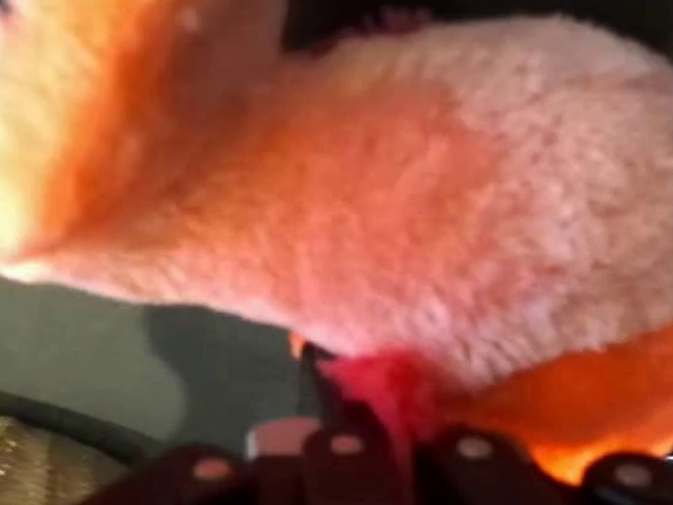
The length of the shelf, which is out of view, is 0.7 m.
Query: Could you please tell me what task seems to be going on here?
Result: The gripper seems to be handling or reaching for a soft, fuzzy plush-like object.
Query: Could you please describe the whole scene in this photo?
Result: A fuzzy, pale pink and orange plush-looking object fills much of the view, very close to the camera. Below it are a bright red-pink fluffy patch, an orange area and the dark parts of what looks like a gripper with round, lighter spots. A grey-green surface with a shadow on it shows at the lower left.
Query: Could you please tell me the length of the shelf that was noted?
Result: The shelf's length was given as 0.7 m.
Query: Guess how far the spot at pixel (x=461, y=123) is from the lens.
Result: That's 5.7 inches.
